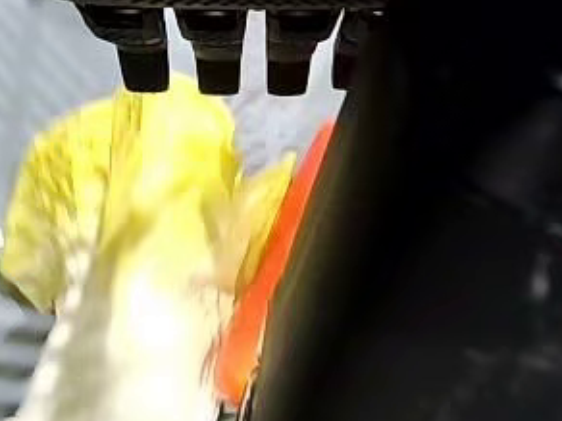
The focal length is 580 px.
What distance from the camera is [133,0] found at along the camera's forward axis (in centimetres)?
9.2

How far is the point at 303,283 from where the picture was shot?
0.078 metres

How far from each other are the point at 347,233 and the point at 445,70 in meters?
0.022

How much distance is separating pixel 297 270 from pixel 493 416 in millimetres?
29

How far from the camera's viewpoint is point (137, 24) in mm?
133

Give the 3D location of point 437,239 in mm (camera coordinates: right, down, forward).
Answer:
(15, 3, 58)

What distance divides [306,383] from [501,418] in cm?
2.4

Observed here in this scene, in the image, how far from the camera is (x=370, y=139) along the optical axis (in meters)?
0.062

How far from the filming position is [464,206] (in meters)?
0.055

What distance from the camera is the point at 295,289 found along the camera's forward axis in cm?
8.1

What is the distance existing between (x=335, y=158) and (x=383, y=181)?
1.1cm

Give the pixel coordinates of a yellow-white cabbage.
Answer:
(116, 302)

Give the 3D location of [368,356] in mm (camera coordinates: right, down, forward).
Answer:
(10, 17, 71)

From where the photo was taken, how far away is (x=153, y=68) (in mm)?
154

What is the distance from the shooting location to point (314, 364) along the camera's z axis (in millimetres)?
78
